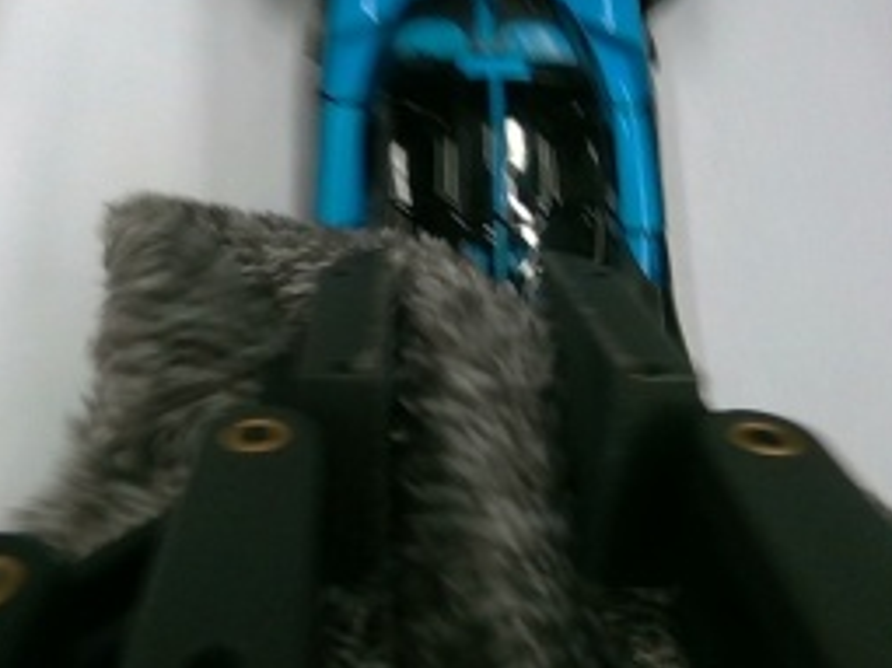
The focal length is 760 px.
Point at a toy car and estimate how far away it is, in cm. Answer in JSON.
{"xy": [494, 68], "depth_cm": 14.3}
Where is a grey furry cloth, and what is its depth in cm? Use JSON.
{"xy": [232, 316], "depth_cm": 10.0}
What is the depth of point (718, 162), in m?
0.166
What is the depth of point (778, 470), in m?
0.066
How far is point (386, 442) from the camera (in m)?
0.079
